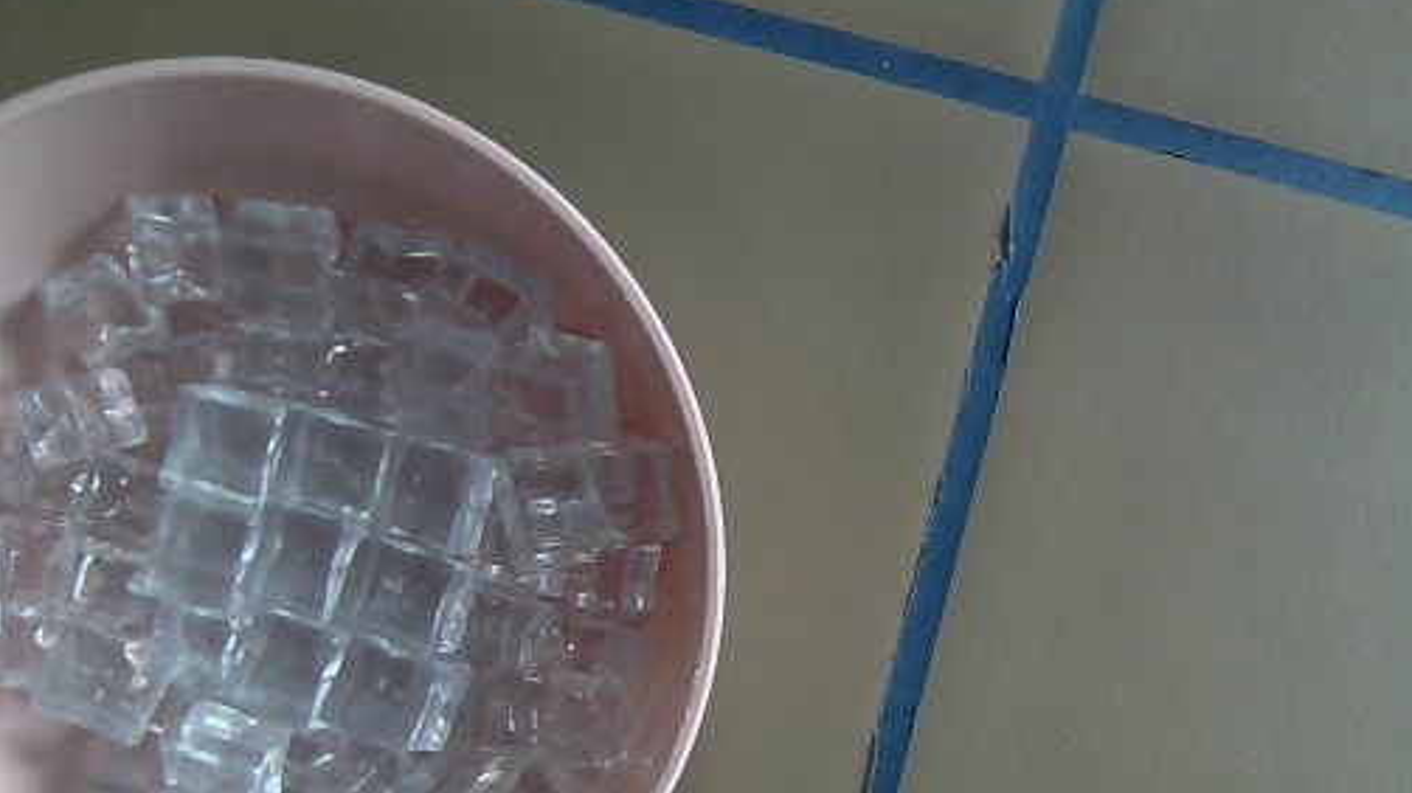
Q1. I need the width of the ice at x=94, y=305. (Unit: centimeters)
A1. Approximately 2.1 centimetres.

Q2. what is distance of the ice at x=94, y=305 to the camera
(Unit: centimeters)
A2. Approximately 30.2 centimetres.

